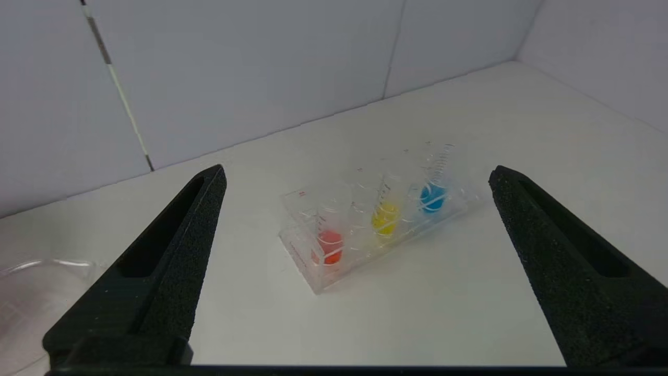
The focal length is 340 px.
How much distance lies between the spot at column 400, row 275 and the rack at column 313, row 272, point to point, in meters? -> About 0.100 m.
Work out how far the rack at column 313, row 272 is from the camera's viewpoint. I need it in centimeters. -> Estimated at 34.6 cm.
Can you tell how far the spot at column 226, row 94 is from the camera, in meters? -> It's about 0.432 m away.
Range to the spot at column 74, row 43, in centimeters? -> Estimated at 31.1 cm.
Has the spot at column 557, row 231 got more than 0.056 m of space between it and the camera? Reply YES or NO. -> YES.
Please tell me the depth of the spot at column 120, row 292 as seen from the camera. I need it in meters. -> It's about 0.069 m away.
